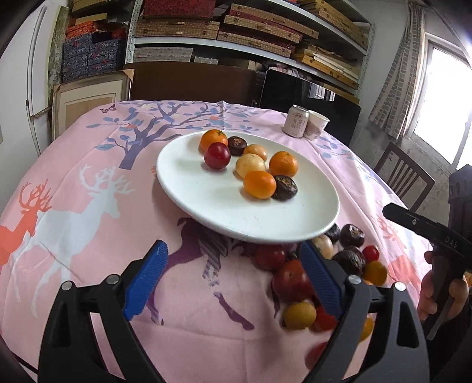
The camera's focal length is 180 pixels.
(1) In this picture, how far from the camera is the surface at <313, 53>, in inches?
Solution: Roughly 37.6 in from the viewpoint.
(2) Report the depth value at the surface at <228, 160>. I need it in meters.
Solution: Depth: 0.260 m.
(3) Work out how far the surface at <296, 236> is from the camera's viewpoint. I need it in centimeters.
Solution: Depth: 15.3 cm.
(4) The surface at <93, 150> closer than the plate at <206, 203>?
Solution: Nope.
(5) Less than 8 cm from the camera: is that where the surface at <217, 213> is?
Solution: Nope.
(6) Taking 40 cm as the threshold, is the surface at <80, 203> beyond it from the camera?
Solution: Nope.
